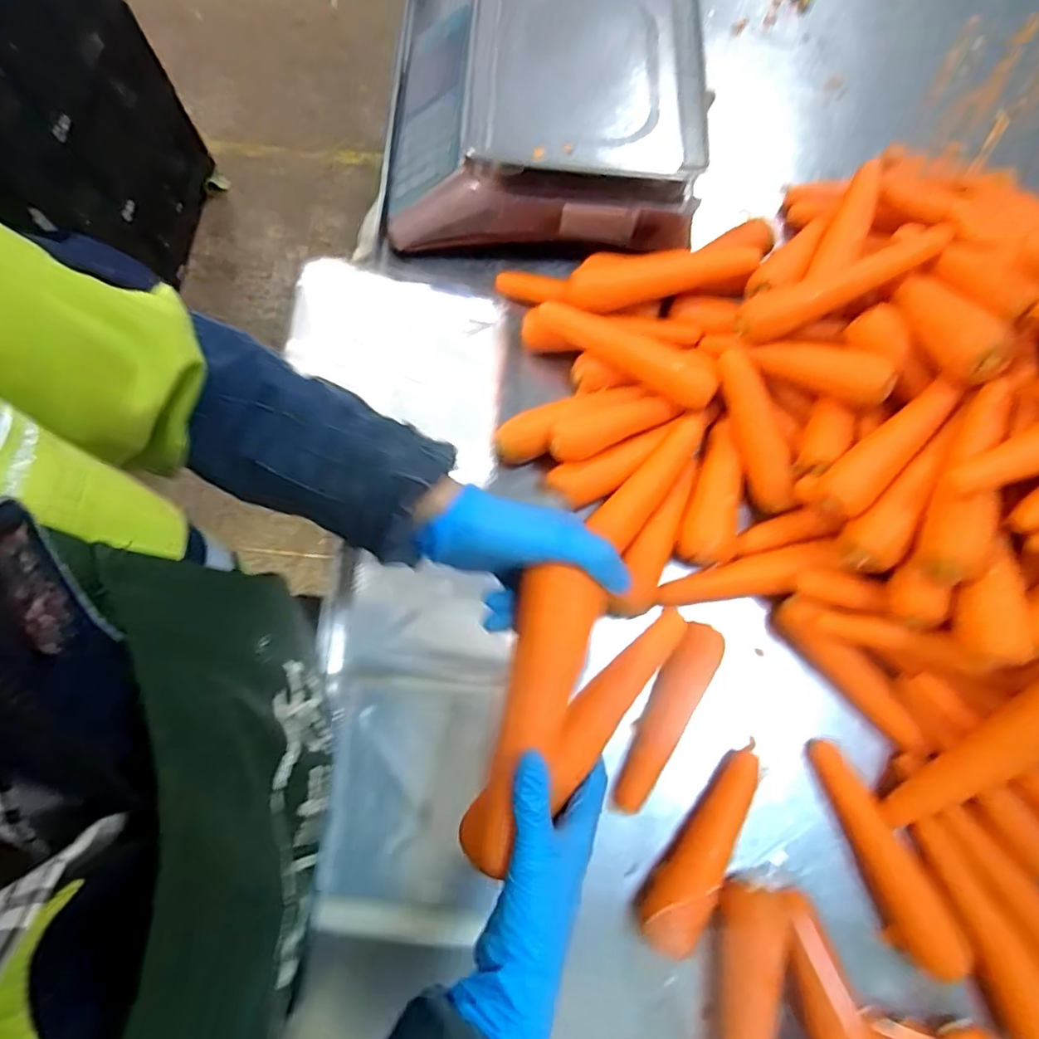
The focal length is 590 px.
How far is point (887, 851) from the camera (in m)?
0.464
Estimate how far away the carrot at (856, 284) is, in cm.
54.2
